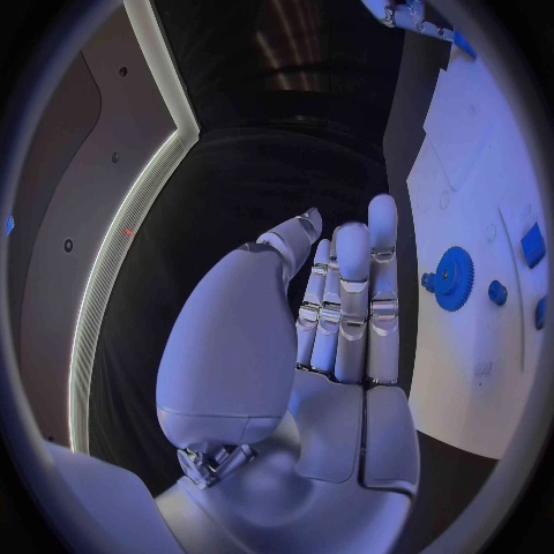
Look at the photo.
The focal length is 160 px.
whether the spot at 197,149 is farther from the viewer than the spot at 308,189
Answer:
yes
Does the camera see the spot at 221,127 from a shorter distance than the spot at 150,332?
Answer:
no
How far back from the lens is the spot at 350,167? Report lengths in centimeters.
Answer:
77.5
